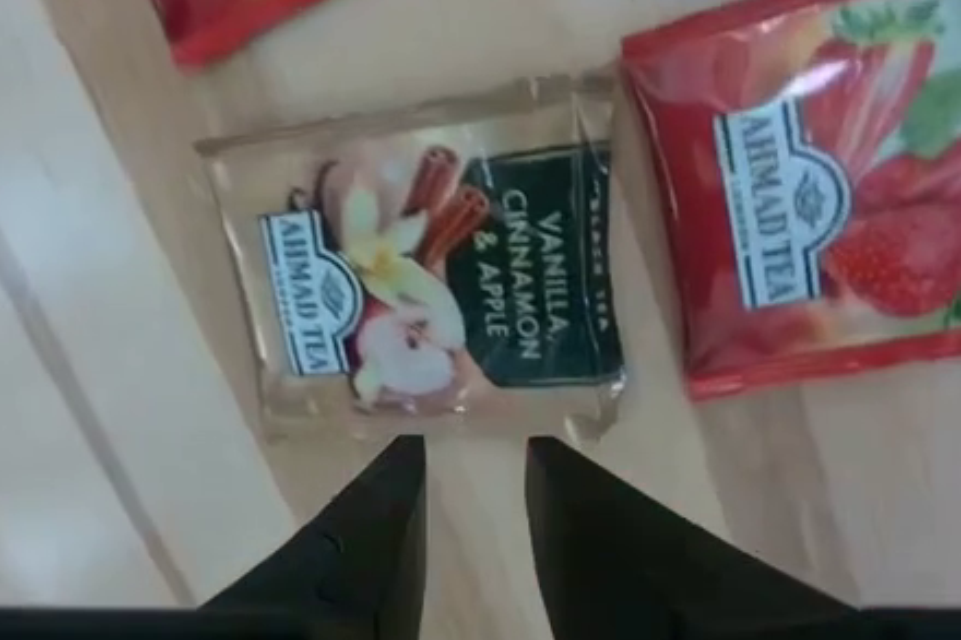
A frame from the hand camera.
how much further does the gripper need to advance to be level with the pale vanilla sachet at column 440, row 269 around 31 mm
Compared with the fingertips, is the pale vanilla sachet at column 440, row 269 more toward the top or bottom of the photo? top
